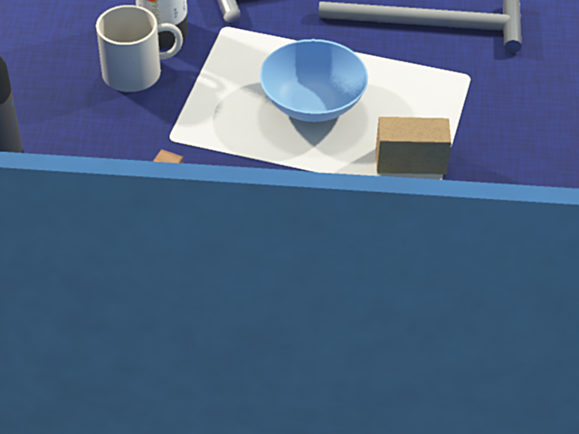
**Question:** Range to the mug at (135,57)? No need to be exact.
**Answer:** About 1.9 m from the camera.

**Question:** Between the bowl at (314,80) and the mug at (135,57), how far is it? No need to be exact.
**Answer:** Straight line: 0.3 m.

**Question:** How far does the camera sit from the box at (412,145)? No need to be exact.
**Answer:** About 1.8 m.

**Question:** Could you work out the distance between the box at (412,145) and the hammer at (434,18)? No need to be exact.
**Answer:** About 0.3 m.

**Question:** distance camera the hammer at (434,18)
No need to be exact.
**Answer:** I'd estimate 2.0 m.

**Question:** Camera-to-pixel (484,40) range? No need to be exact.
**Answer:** Its depth is about 2.0 m.

